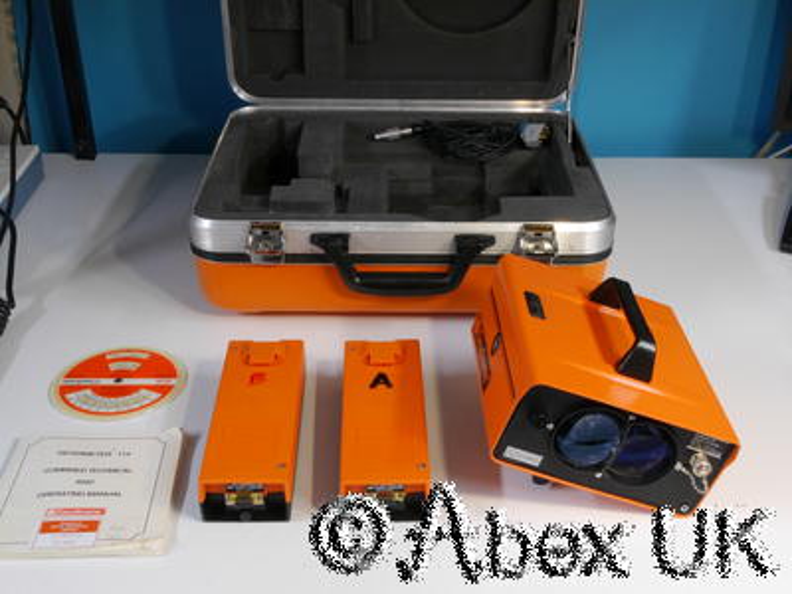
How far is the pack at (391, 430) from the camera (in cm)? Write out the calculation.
Edge pixels: (396, 339), (396, 520)
Actual span ≈ 17.4 cm
Span in the image = 520 − 339 = 181 px
Focal length ≈ 960 px
Depth = focal length × actual span / span in the image = 960 × 17.4 / 181 = 92.3 cm
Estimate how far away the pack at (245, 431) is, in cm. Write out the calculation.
Edge pixels: (261, 341), (242, 520)
Actual span ≈ 16.4 cm
Span in the image = √((261 − 242)² + (520 − 341)²) = 180 px
Depth = focal length × actual span / span in the image = 960 × 16.4 / 180 = 87.5 cm
